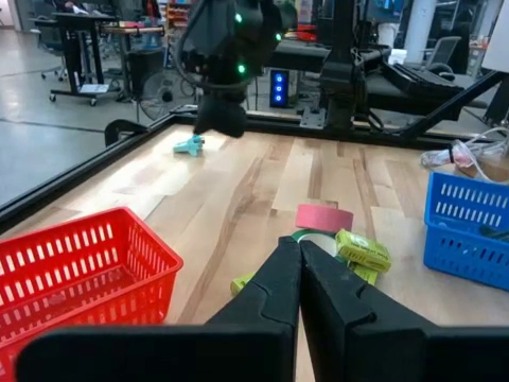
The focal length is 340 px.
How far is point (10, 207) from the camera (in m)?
0.396
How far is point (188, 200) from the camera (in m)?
0.468
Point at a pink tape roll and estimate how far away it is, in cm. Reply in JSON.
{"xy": [321, 218], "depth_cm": 34.7}
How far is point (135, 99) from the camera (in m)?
3.411
